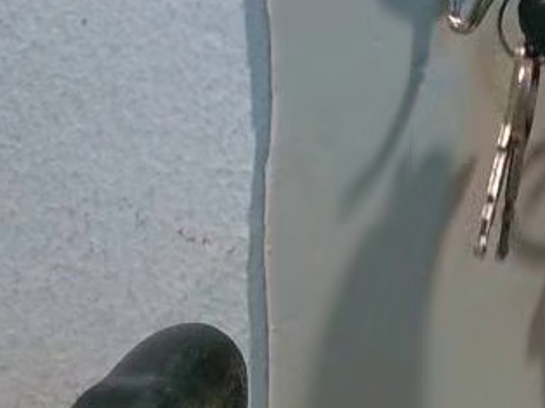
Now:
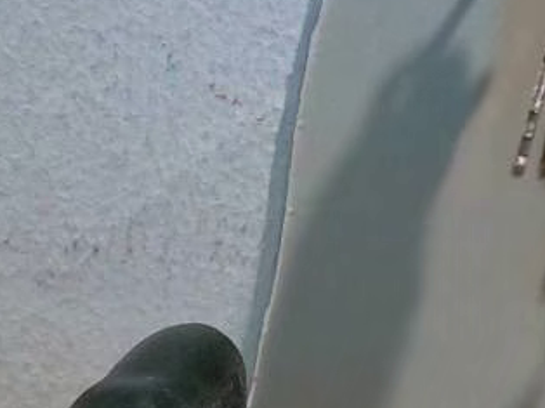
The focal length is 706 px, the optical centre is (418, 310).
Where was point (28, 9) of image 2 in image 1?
[3, 202]
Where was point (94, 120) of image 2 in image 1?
[78, 285]
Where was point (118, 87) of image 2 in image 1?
[95, 251]
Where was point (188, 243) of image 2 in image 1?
hidden
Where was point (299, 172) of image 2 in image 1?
[275, 291]
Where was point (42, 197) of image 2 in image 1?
[41, 362]
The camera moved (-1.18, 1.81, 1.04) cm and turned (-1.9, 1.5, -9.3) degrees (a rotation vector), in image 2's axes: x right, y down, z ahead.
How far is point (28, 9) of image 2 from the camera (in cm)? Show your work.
Match in image 1: (3, 202)
Lens distortion: too large to triangulate
Depth by eye ≈ 14.9 cm
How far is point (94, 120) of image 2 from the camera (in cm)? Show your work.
Match in image 1: (78, 285)
Lens distortion: small
Without the rotation = (78, 285) rotated by (1.9, -1.5, 9.3) degrees = (65, 204)
Parallax in y = 204 - 120 = 84 px
Pixels from centre = 204 - 310 = -106 px
Depth = (focal length * move down - pixels from centre * move ahead) / parallax = (706 * 1.81 - (-106) * 1.04) / 84 = (1277.86 - (-110.24)) / 84 = 1388.1 / 84 = 16.5 cm
